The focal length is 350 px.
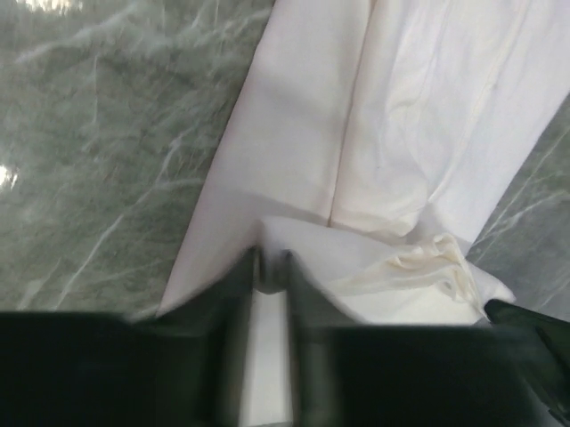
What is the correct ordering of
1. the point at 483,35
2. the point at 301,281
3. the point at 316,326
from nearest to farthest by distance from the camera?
1. the point at 316,326
2. the point at 301,281
3. the point at 483,35

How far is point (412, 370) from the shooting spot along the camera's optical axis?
3.1cm

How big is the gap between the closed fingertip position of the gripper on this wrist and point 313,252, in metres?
0.057

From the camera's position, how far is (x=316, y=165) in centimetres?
20.9

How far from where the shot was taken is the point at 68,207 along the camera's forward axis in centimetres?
15.9

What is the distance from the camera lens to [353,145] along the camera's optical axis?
207 millimetres

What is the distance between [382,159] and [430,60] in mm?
73

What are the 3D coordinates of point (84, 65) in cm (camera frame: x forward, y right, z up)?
(14.0, -8.1, 6.1)

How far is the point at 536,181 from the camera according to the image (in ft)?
1.117

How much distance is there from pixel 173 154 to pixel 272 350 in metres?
0.162

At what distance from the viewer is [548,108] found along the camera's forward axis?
300 millimetres

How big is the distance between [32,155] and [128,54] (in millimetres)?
58

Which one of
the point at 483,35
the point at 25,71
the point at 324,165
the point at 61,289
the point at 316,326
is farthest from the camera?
the point at 483,35

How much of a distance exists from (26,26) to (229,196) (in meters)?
0.109

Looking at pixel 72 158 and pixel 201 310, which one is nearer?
pixel 201 310

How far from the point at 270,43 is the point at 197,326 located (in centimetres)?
14.7

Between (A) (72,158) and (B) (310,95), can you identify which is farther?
(B) (310,95)

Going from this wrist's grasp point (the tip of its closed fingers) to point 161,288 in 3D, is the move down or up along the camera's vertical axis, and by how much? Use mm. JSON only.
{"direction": "down", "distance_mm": 24}

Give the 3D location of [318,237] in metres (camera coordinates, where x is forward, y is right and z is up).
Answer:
(0.204, 0.020, -0.012)

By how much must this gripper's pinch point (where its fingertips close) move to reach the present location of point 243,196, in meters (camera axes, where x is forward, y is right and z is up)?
(0.046, -0.017, 0.029)

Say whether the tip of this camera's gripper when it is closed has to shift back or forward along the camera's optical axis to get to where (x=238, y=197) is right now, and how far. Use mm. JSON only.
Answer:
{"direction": "forward", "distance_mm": 45}

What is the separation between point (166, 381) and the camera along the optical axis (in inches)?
1.87

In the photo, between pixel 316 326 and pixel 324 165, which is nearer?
pixel 316 326

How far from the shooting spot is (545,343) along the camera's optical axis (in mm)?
249

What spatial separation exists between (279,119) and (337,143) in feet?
0.139

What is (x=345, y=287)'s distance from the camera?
0.218 meters

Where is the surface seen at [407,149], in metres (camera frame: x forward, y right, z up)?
(0.228, 0.081, 0.043)
